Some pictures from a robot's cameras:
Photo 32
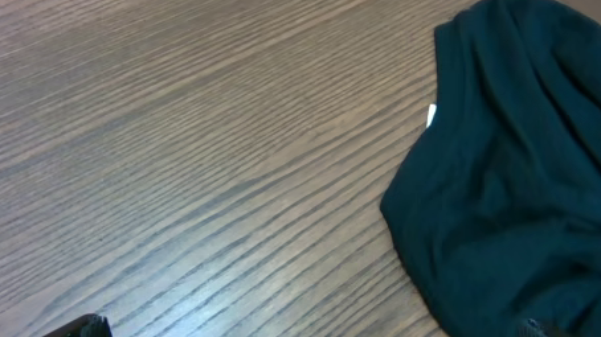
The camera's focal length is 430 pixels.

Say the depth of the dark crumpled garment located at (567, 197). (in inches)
10.7
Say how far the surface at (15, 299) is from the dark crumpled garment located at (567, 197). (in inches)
13.3
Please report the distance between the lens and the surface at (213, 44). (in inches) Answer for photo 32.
12.9
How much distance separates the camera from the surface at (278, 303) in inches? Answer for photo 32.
9.8
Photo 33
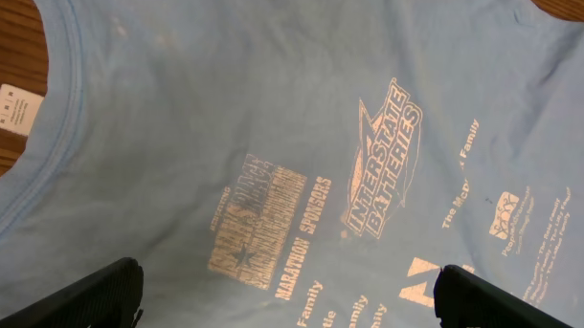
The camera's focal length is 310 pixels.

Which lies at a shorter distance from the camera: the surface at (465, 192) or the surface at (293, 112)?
surface at (293, 112)
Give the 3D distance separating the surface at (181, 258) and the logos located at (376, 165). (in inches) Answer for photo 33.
6.3
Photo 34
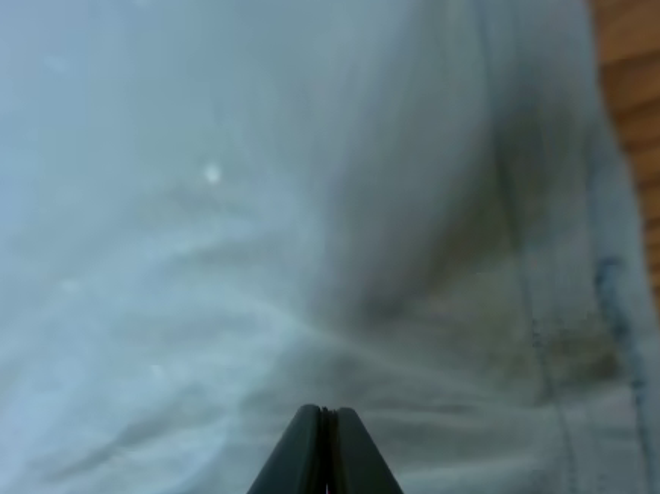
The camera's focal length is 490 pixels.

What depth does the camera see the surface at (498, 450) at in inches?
5.4
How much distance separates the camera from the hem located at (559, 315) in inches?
4.8
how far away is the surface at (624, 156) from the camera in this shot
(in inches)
4.2
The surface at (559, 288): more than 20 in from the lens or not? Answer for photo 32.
No
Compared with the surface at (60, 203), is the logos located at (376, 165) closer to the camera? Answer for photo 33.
No
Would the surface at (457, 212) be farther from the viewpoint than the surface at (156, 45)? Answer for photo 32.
No
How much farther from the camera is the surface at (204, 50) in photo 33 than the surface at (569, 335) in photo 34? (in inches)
3.4
